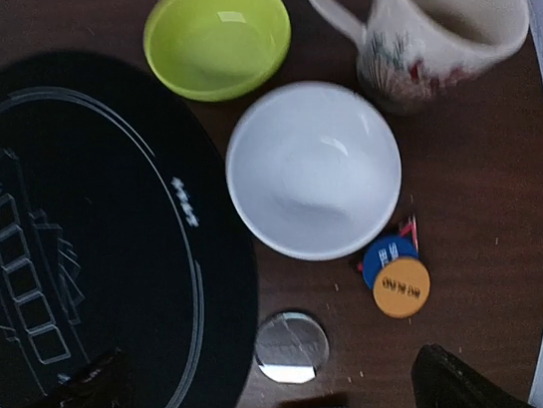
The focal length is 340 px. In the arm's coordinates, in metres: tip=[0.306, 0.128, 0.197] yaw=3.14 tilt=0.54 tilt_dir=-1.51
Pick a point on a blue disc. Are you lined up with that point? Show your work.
Blue disc: at (387, 248)
Going straight down, the gripper lands at: (281, 285)
Error right in the picture ~ 0.087 m
Error up in the picture ~ 0.028 m
Picture right, in the arm's axes = (cos(yaw), sin(yaw)) = (cos(3.14), sin(3.14)) = (-1.000, 0.002)
Picture up, in the arm's axes = (-sin(yaw), cos(yaw)) = (-0.002, -1.000)
Move = error right * picture right + error up * picture up = 0.087 * (-1.000, 0.002) + 0.028 * (-0.002, -1.000) = (-0.087, -0.028) m
Target = tip + move = (0.306, 0.128) + (-0.087, -0.028) = (0.219, 0.100) m
Length of the move = sqrt((-0.087)**2 + (-0.028)**2) = 0.091 m
Lined up (within 0.02 m)? 0.091 >= 0.02, so no
